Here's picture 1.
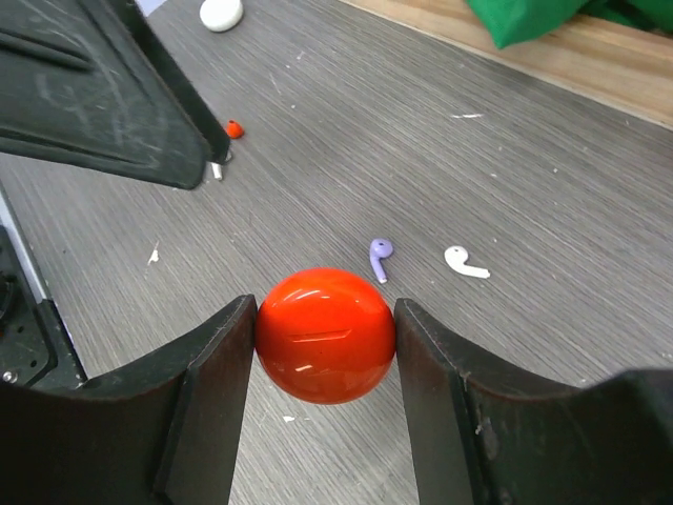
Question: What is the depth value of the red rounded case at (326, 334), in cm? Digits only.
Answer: 13.1

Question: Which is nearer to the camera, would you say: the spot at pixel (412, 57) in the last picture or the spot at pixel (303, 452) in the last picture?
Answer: spot at pixel (303, 452) in the last picture

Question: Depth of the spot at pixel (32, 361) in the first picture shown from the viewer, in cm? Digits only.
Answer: 34.4

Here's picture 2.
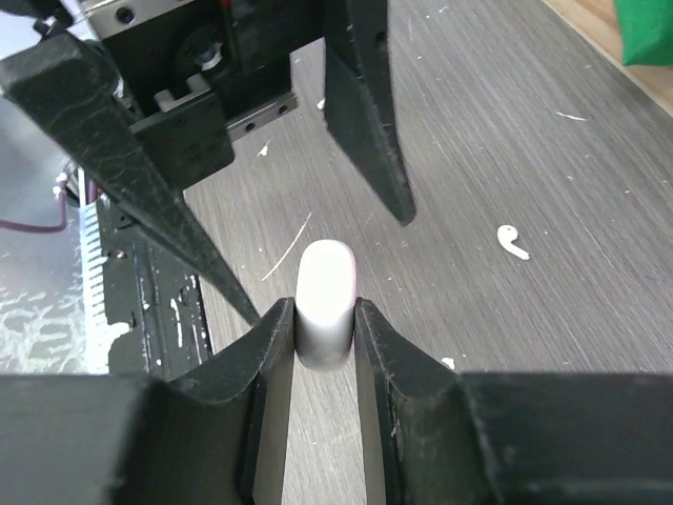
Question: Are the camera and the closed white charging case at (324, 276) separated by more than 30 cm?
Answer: no

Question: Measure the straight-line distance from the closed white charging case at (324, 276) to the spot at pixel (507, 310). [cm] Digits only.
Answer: 23.2

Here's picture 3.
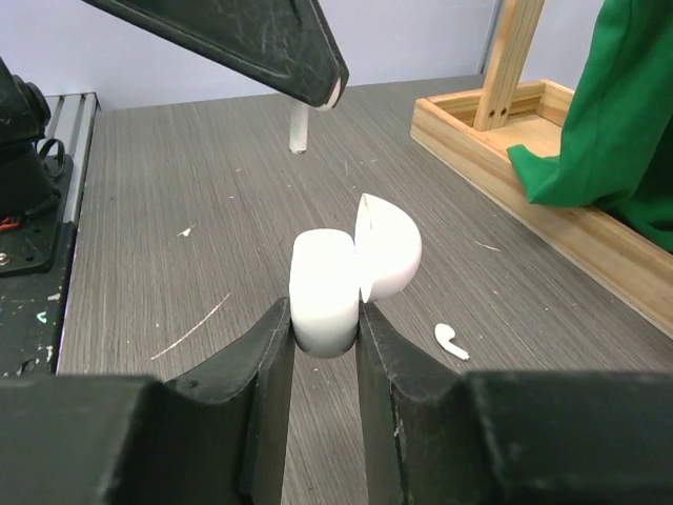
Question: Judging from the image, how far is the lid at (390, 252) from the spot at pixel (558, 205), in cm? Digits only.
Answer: 30.6

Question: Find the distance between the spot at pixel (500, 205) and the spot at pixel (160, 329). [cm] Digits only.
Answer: 36.0

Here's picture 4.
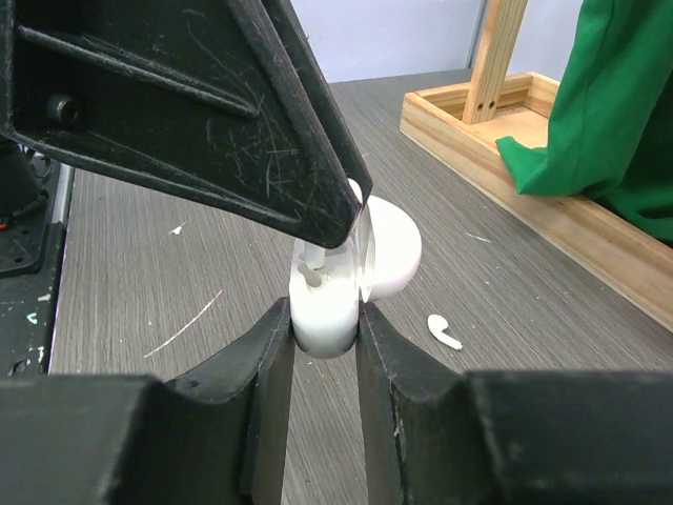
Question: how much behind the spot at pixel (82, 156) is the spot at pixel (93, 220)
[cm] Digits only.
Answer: 31.3

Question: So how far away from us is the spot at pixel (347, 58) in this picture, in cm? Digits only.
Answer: 73.1

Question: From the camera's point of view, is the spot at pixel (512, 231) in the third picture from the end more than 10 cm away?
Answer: yes

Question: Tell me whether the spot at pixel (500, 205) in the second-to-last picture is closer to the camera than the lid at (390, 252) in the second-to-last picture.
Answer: no

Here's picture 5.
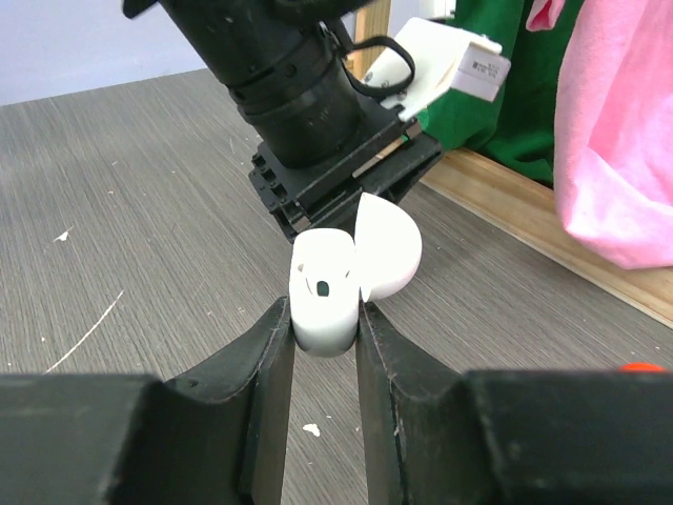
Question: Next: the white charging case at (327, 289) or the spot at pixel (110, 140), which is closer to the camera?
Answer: white charging case at (327, 289)

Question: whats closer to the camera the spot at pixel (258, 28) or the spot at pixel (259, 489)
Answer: spot at pixel (259, 489)

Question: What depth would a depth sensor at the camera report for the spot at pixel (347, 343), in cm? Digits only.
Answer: 12.1

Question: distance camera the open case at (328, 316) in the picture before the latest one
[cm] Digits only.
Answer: 11.3

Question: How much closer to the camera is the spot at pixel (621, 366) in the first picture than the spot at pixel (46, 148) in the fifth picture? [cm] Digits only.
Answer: 22.5

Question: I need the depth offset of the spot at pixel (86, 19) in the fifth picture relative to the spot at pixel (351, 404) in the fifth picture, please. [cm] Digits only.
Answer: 31.7

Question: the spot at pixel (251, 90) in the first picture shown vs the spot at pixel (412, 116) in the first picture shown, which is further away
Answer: spot at pixel (251, 90) in the first picture shown

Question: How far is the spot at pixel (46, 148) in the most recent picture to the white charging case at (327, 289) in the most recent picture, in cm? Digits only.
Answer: 49.0

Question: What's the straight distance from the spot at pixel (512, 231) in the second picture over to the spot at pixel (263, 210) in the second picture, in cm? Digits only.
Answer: 22.9

